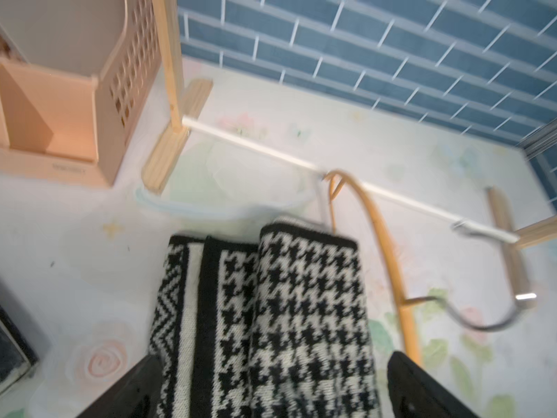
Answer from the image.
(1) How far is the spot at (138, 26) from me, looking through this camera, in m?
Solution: 0.324 m
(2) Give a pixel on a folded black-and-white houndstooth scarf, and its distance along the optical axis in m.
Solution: (305, 289), 0.249 m
